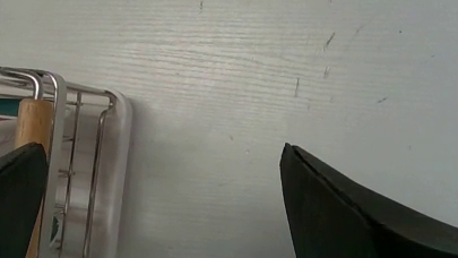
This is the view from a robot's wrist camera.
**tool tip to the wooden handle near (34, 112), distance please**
2.8 in.

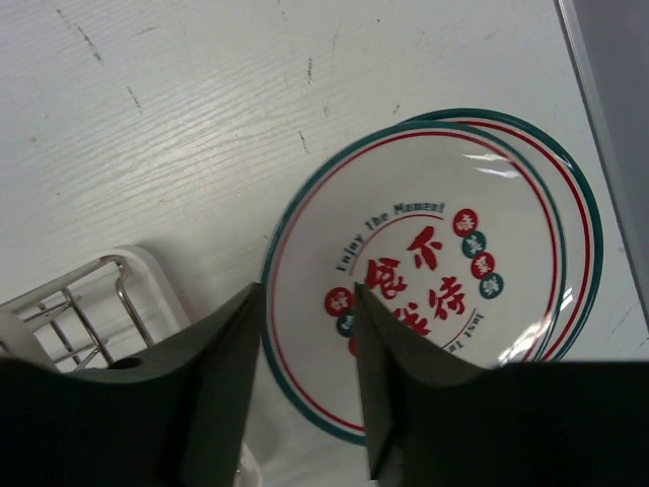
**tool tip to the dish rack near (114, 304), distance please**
6.2 in.

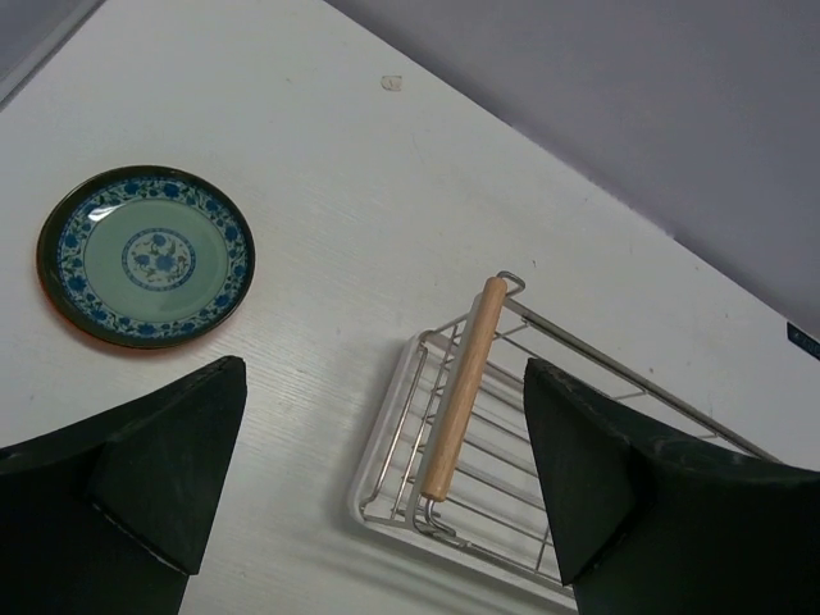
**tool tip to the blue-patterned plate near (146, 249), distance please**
12.9 in.

